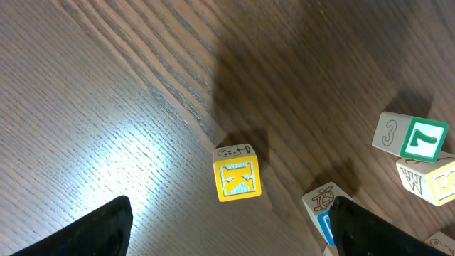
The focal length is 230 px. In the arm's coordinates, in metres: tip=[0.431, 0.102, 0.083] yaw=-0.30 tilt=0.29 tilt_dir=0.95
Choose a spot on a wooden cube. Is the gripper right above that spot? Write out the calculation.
Wooden cube: pixel (236, 166)
Spot straight below the gripper: (219, 163)
Error right in the image ≈ 0.011 m
Error up in the image ≈ -0.002 m
Image right, in the arm's axes = (cos(yaw), sin(yaw)) = (cos(-0.30), sin(-0.30)) = (0.955, -0.296)
Image up, in the arm's axes = (-sin(yaw), cos(yaw)) = (0.296, 0.955)
Move = error right * image right + error up * image up = 0.011 * (0.955, -0.296) + (-0.002) * (0.296, 0.955) = (0.010, -0.005) m
Target = tip + move = (0.431, 0.102) + (0.010, -0.005) = (0.441, 0.097) m
Length of the move = sqrt(0.010^2 + (-0.005)^2) = 0.011 m
Lined up (within 0.02 m)? 0.011 < 0.02, so yes
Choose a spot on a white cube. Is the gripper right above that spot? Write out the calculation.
White cube: pixel (318, 199)
Spot straight below the gripper: (219, 163)
Error right in the image ≈ 0.080 m
Error up in the image ≈ -0.037 m
Image right, in the arm's axes = (cos(yaw), sin(yaw)) = (cos(-0.30), sin(-0.30)) = (0.955, -0.296)
Image up, in the arm's axes = (-sin(yaw), cos(yaw)) = (0.296, 0.955)
Move = error right * image right + error up * image up = 0.080 * (0.955, -0.296) + (-0.037) * (0.296, 0.955) = (0.065, -0.059) m
Target = tip + move = (0.431, 0.102) + (0.065, -0.059) = (0.496, 0.043) m
Length of the move = sqrt(0.065^2 + (-0.059)^2) = 0.088 m
Lined up (within 0.02 m)? 0.088 >= 0.02, so no
